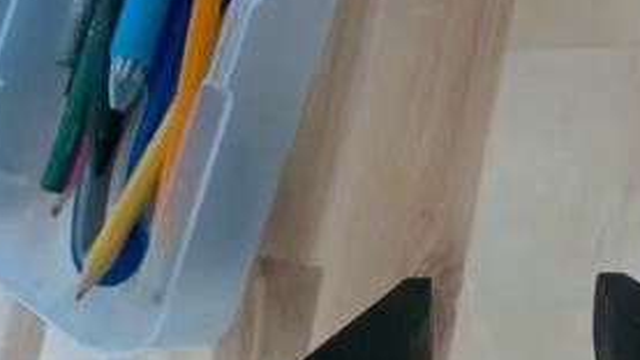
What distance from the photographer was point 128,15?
0.237m

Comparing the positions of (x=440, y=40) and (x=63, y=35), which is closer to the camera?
(x=440, y=40)

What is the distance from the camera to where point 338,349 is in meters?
0.080

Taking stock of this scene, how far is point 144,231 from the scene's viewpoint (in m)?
0.228

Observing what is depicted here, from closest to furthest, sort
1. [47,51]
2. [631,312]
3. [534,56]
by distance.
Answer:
[631,312] < [534,56] < [47,51]

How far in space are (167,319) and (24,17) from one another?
0.467 feet

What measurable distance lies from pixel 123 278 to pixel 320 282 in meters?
0.067

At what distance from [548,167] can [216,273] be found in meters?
0.090

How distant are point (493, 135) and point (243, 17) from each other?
0.066 metres

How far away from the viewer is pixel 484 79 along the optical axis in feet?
0.574

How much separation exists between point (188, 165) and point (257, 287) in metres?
0.047

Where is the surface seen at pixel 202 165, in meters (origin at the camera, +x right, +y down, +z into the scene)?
(-0.027, -0.004, 0.188)

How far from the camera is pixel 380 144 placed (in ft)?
0.637

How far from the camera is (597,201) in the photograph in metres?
0.148

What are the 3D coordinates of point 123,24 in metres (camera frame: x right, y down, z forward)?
(-0.057, -0.047, 0.237)

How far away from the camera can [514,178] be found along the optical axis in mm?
163

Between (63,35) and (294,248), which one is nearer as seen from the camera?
(294,248)

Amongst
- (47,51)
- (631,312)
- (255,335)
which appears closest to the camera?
(631,312)

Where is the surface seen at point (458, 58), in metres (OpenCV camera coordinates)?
(0.034, -0.030, 0.182)

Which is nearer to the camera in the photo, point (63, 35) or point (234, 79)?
point (234, 79)

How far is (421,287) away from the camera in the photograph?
10.0cm

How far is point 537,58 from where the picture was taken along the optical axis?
16.6 cm
